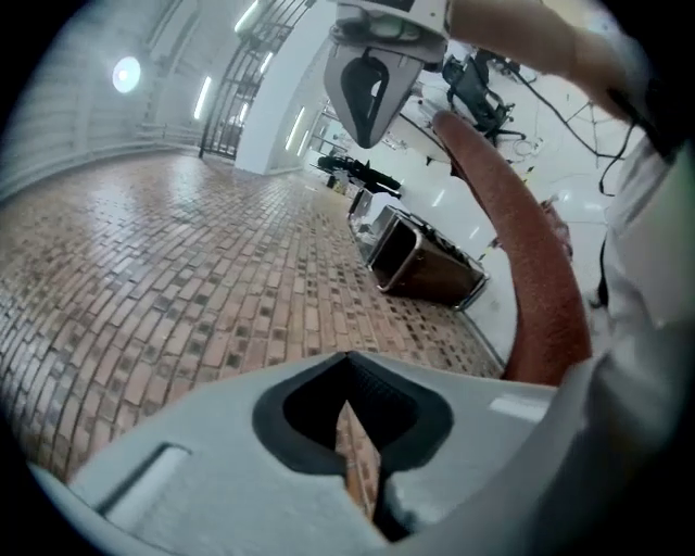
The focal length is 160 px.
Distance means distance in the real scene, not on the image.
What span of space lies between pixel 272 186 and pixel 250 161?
1.044m

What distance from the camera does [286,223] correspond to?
50.58 inches

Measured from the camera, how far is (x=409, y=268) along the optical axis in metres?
0.891

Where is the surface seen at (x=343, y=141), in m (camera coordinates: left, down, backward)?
(0.128, -4.220, -4.337)

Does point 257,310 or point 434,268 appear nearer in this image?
point 257,310

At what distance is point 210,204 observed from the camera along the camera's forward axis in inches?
38.49

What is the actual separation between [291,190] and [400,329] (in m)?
2.566

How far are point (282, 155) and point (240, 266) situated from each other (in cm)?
409.1

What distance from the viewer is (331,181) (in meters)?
4.923

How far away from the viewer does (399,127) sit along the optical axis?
5.354 feet

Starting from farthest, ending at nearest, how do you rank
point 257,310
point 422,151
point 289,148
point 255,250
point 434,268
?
point 289,148, point 422,151, point 434,268, point 255,250, point 257,310

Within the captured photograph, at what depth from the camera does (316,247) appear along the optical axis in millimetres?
1173

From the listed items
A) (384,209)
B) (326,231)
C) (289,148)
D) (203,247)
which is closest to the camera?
(203,247)

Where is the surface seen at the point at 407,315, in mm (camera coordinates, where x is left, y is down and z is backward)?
(-370, 249, -964)

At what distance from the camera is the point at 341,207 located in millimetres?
2801

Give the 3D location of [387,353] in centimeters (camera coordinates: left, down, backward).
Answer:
(-16.9, 33.6, -65.5)

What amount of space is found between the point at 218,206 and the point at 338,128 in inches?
202.07

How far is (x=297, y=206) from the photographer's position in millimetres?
1802

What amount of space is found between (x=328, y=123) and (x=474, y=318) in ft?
19.775

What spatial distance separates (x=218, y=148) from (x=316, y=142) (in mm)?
3177

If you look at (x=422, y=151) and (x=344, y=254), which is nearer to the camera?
(x=344, y=254)

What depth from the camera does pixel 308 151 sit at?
454.2 centimetres

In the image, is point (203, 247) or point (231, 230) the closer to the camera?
point (203, 247)
